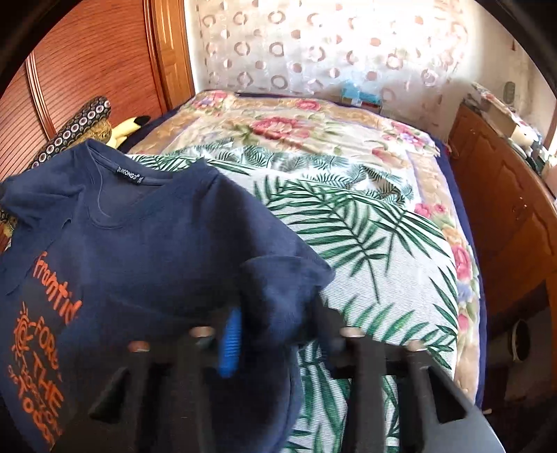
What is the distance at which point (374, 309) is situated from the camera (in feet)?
0.395

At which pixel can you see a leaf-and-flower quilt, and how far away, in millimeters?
(366, 216), 167 millimeters

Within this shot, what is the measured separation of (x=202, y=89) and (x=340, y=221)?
2300mm

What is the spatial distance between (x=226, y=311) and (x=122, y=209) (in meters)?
0.175

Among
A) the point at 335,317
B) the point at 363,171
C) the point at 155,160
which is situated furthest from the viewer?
the point at 363,171

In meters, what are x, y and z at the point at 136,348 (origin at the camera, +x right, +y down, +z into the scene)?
(-0.054, 0.042, 0.061)

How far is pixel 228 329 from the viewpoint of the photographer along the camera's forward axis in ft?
0.256

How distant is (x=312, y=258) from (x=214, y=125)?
94.6 cm

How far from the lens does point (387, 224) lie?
16.2 cm

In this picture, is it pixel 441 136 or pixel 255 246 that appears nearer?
pixel 255 246

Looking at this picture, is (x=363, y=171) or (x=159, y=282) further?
(x=363, y=171)

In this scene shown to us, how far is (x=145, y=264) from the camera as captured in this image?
142 mm

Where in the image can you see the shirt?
(146, 251)

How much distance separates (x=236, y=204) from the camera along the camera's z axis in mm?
158

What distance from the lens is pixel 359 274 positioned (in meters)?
0.136

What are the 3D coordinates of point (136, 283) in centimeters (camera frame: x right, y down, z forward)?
(-10.5, 3.4, 13.2)

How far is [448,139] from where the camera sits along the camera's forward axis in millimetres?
1276

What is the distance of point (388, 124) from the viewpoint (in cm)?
89.6

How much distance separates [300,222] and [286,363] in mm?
103
